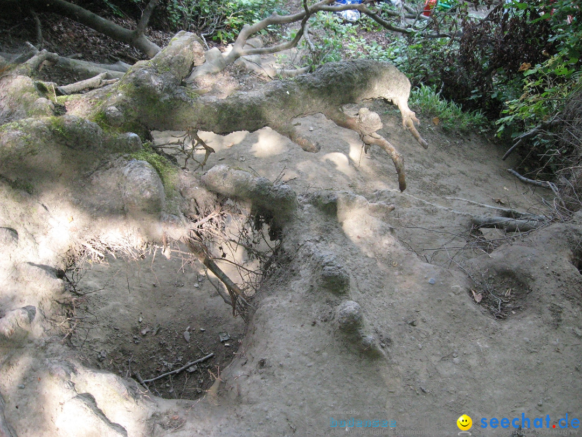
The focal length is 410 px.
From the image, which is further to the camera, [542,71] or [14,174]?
[542,71]

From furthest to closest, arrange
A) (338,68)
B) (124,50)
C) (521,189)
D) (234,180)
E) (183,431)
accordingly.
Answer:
(124,50) → (521,189) → (338,68) → (234,180) → (183,431)

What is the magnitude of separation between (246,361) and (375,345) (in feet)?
2.47

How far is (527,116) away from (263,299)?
4385 millimetres

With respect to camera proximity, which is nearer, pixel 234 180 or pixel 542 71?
pixel 234 180

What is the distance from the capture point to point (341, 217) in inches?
119

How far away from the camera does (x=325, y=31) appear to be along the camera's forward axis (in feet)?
27.6

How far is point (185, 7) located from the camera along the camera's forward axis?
26.0ft

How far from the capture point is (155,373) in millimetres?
3271

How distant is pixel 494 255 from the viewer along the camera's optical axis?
315 cm

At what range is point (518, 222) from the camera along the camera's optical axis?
3670mm

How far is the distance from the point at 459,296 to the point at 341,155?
10.4 feet

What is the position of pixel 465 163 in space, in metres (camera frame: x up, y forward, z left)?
(0.83, 6.25, -2.65)

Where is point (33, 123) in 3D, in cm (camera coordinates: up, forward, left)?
(54, 234, 146)

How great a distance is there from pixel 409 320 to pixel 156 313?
2287mm

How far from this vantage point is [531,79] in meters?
6.12

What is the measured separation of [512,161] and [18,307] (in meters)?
6.69

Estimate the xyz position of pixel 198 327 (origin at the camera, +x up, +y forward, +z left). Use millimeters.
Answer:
(-967, 3678, 828)

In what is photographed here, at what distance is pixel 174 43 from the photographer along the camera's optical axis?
10.3 feet

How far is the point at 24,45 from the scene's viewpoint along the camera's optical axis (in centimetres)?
584

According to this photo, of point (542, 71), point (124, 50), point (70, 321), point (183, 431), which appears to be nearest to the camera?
point (183, 431)

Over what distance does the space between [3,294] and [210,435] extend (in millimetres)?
1275

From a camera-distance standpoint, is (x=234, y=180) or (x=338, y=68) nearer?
(x=234, y=180)
